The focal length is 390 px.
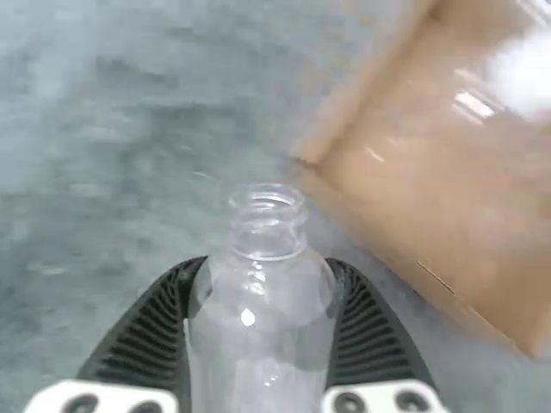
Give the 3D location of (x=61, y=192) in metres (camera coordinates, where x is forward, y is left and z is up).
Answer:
(0.211, 0.120, 0.008)

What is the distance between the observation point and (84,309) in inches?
8.14

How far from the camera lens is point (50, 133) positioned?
0.213m

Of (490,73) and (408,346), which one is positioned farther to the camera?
(490,73)

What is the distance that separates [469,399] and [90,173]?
0.274 meters

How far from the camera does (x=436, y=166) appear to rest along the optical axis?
0.254 meters

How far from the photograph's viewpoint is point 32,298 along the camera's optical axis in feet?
0.665

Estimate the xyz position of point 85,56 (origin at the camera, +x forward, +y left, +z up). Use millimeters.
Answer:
(221, 112, 85)

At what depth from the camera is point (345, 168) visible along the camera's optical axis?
0.246 metres

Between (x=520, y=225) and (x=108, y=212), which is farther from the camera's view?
(x=520, y=225)

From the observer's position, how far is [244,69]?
23.5 centimetres

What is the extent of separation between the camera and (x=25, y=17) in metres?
0.216

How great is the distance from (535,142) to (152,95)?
9.94 inches

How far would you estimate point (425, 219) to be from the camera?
253mm

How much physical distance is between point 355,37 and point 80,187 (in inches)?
7.46

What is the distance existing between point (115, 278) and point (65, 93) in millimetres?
107

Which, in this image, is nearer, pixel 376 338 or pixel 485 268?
pixel 376 338
